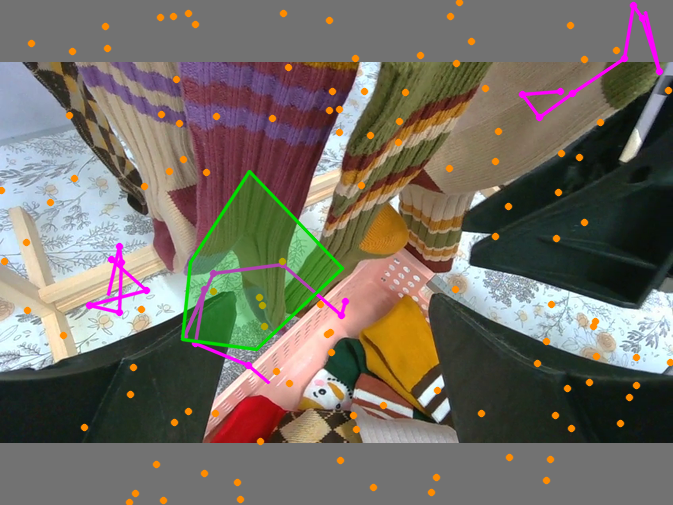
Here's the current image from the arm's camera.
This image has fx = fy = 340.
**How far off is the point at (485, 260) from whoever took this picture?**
186 mm.

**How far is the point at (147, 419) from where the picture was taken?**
80 mm.

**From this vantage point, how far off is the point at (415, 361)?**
372 mm.

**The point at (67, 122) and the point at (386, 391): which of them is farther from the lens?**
The point at (67, 122).

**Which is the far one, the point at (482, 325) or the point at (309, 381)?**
The point at (309, 381).

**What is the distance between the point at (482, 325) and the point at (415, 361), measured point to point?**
289 mm.

